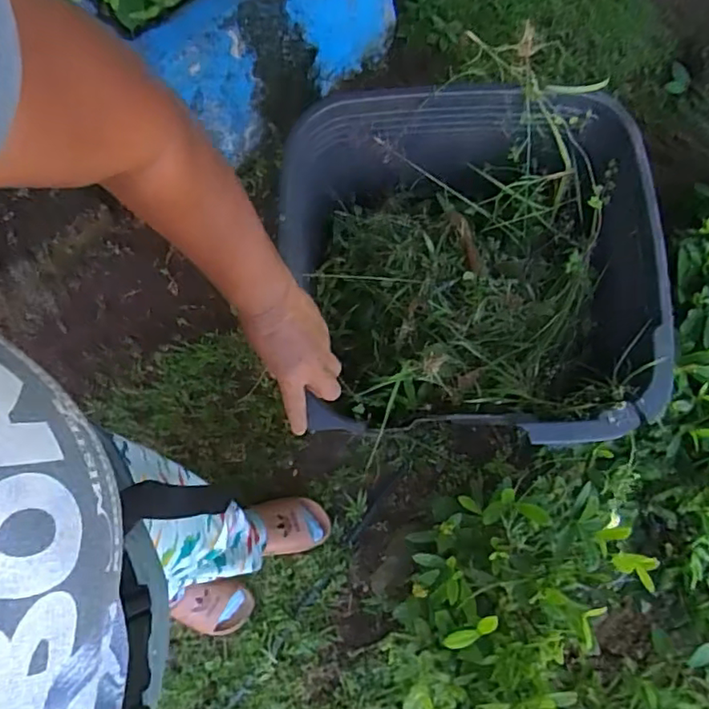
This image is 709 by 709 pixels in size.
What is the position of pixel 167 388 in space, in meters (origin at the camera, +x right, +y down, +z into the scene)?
(-0.401, 0.073, 1.242)

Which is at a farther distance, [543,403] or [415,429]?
[415,429]

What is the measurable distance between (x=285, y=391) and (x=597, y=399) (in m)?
0.35

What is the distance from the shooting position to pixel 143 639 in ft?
1.07

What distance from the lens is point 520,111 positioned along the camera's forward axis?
69.5 cm

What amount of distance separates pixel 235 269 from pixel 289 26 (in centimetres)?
86.7

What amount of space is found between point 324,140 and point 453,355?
0.31 metres

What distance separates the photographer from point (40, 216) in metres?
1.26

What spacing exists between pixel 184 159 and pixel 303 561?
3.192ft

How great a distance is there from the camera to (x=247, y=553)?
104.2 cm

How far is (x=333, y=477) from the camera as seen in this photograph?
120.9 cm

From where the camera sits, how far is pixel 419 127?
2.367 feet

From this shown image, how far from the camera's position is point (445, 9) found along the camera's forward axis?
1.53 metres

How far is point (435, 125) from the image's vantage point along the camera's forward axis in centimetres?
72.1

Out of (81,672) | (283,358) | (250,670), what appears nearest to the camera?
(81,672)

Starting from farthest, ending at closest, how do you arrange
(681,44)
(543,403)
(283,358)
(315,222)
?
(681,44) → (315,222) → (543,403) → (283,358)

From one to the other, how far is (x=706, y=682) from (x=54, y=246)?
1.44 m

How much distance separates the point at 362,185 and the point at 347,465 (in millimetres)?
612

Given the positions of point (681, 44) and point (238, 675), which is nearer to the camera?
point (238, 675)

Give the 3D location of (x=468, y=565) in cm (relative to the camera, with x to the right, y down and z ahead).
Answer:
(16.6, 30.5, 84.0)

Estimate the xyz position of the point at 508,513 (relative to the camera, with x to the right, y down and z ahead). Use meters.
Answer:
(0.228, 0.235, 0.856)

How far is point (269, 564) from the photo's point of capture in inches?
45.31

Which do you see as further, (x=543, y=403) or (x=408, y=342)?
(x=408, y=342)
